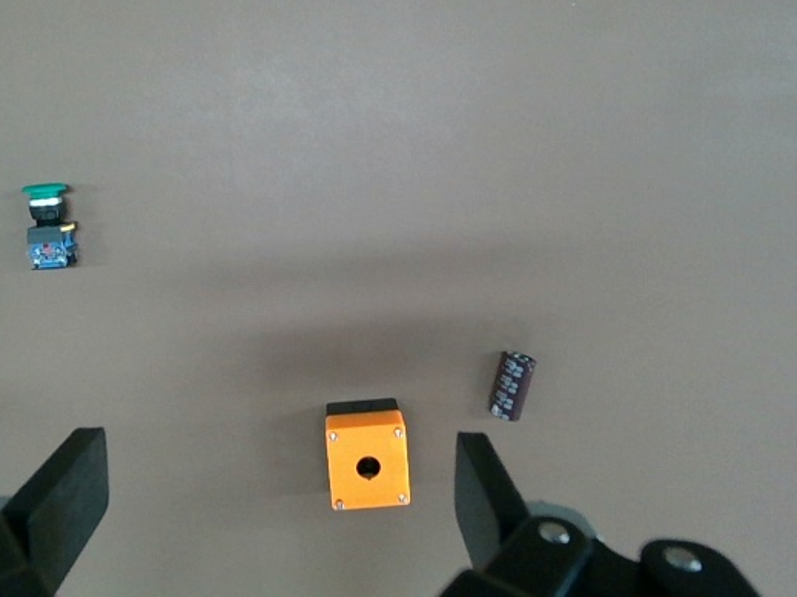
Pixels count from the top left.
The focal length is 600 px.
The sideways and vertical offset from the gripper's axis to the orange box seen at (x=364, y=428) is 4.9 centimetres right and 16.2 centimetres down.
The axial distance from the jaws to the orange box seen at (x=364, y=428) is 35.7 centimetres.
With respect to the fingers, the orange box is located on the right.
